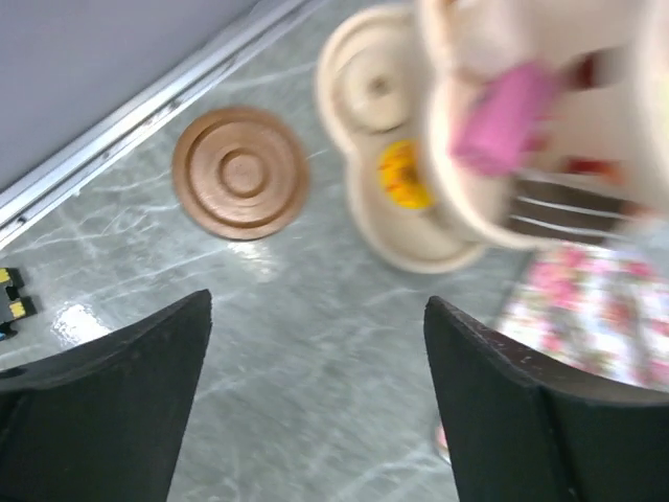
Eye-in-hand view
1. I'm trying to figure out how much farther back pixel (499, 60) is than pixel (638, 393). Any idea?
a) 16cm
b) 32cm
a) 16cm
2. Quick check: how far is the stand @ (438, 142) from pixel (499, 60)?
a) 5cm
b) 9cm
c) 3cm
a) 5cm
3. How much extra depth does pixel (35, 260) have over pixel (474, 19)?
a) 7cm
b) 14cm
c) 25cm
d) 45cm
a) 7cm
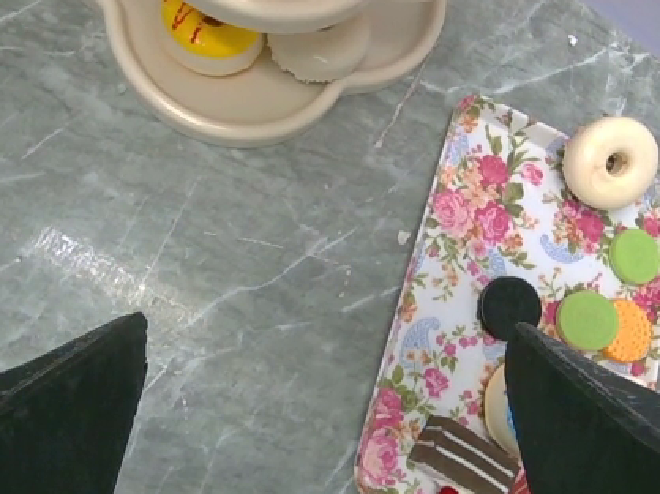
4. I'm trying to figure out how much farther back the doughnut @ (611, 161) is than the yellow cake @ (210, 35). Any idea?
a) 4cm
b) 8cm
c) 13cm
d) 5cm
b) 8cm
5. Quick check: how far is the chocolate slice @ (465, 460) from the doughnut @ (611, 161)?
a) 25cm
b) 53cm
a) 25cm
